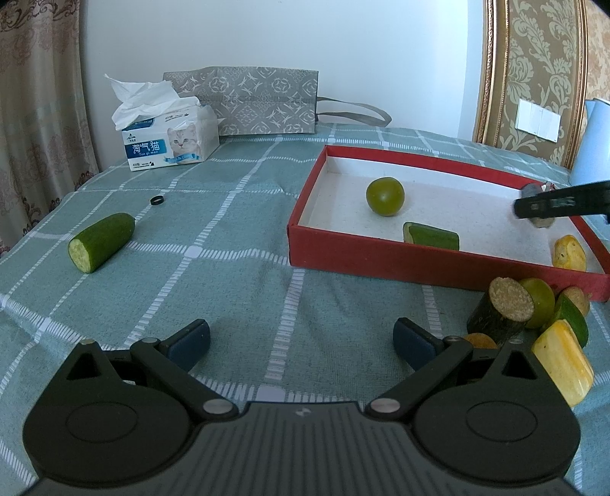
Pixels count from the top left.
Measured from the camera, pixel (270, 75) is 41.9 centimeters away.
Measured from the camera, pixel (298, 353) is 14.6 centimeters away.
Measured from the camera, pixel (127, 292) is 17.9 centimeters away.
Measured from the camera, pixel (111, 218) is 21.4 centimeters away.
